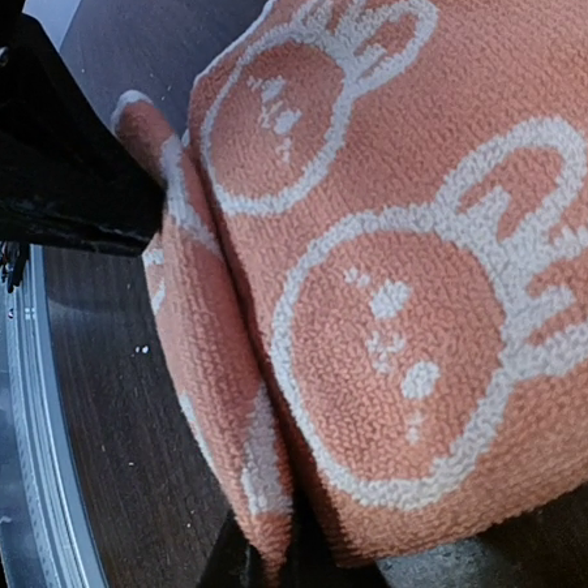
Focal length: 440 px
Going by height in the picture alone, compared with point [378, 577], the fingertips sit higher.
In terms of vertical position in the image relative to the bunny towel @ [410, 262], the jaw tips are further down.
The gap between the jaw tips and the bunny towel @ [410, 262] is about 64 mm.
